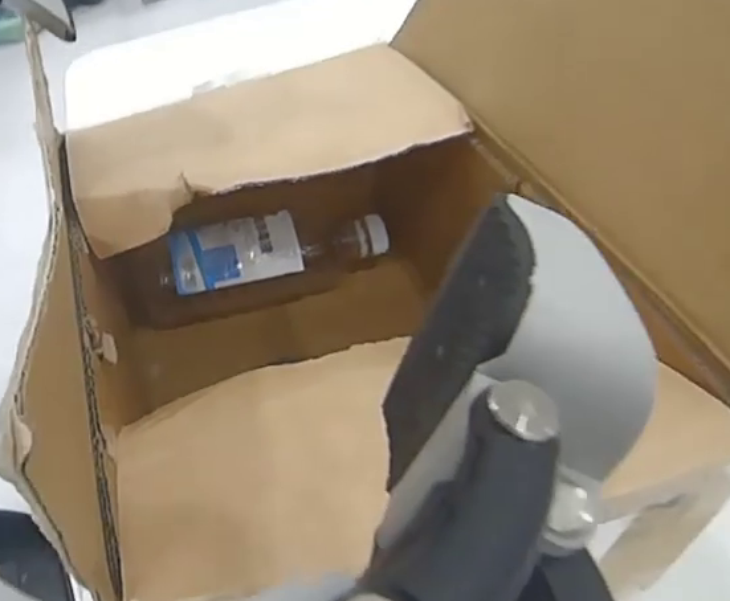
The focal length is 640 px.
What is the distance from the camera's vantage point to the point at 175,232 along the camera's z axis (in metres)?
0.45

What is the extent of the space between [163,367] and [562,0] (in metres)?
0.33

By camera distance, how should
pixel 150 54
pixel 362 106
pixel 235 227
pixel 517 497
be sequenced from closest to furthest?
1. pixel 517 497
2. pixel 362 106
3. pixel 235 227
4. pixel 150 54

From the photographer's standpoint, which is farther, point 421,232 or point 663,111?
point 421,232

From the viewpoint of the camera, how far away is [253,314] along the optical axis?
486 millimetres

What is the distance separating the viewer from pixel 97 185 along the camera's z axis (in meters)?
0.34

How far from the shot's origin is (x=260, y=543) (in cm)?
23.3

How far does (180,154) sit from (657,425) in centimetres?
25.4

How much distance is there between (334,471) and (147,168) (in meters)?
0.20

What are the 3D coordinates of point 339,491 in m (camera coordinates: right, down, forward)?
(-0.011, 0.070, 0.250)

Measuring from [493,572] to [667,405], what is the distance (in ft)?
0.74

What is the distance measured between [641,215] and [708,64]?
0.06 meters

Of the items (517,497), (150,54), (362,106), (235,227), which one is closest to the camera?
(517,497)

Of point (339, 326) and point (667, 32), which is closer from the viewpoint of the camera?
point (667, 32)

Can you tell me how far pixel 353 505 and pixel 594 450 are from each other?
0.545ft

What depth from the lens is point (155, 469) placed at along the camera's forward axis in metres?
0.26

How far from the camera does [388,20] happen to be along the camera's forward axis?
757 mm

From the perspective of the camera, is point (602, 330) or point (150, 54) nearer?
point (602, 330)

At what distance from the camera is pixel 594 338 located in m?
0.09

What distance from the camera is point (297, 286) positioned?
48.8cm

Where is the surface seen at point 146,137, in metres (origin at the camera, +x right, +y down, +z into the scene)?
(-0.130, -0.097, 0.365)

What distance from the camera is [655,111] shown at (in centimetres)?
29.8

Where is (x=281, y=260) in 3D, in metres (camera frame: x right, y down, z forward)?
(-0.058, -0.025, 0.450)
